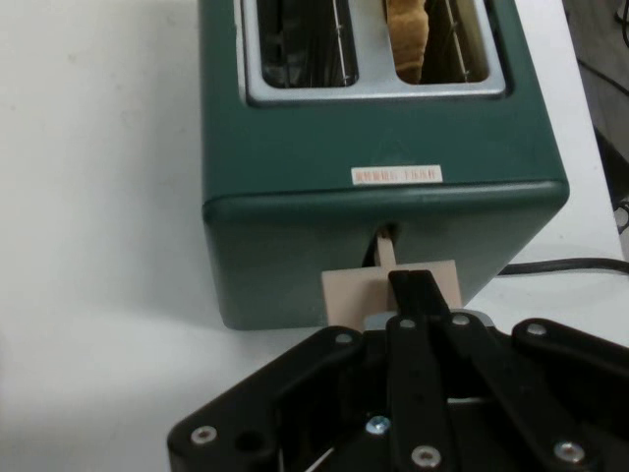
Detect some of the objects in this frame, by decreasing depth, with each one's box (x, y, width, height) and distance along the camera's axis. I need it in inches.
black power cord: [499, 258, 130, 18], 13.9 in
bread slice: [385, 0, 44, 84], 8.6 in
green toaster: [200, 0, 369, 329], 7.9 in

